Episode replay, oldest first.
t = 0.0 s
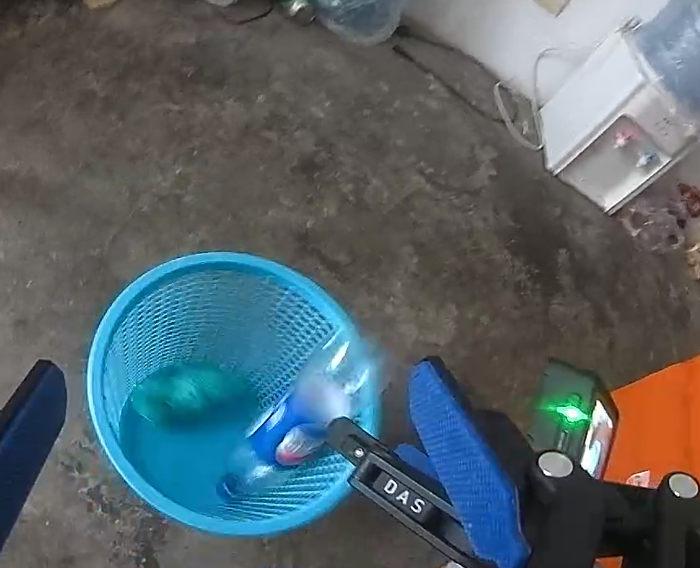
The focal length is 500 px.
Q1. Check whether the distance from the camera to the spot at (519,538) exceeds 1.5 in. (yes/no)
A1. yes

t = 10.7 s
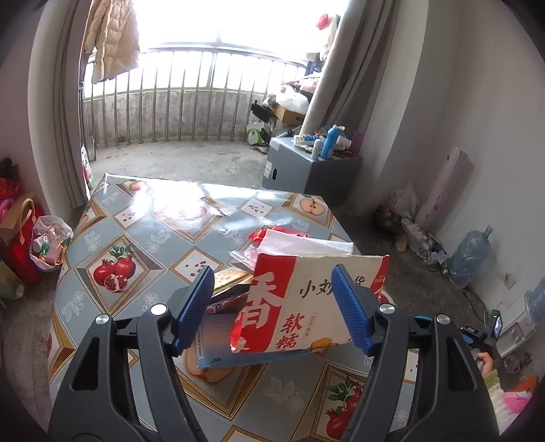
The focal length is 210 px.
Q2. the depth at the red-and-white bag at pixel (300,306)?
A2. 6.6 in, roughly.

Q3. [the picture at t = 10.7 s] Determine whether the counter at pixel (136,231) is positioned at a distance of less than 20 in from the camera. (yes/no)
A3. yes

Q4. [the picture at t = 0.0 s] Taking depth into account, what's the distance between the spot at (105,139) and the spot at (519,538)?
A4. My estimate is 29.8 in.

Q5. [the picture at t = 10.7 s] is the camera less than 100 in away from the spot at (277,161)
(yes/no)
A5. yes

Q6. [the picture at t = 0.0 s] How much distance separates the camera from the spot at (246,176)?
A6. It's about 29.6 in away.

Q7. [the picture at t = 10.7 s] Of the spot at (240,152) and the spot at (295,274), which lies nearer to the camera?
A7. Pretty sure it's the spot at (295,274).

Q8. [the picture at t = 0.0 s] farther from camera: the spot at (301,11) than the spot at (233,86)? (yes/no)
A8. yes

